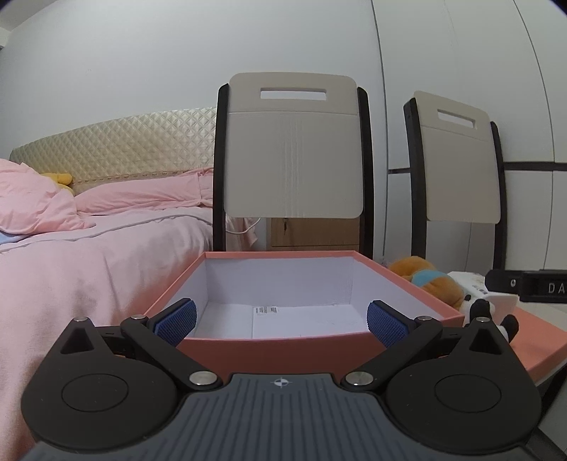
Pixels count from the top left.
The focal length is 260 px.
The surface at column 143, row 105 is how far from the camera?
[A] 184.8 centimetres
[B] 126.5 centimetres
B

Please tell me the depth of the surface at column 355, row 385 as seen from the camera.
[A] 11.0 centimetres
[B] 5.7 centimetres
B

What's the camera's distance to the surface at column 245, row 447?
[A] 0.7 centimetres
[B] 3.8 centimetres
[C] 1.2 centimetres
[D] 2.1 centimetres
B

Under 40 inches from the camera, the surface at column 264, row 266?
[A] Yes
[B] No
A

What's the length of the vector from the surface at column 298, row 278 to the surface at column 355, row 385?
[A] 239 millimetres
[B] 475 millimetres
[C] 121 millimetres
B

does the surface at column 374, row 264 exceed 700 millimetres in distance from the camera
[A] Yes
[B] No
B

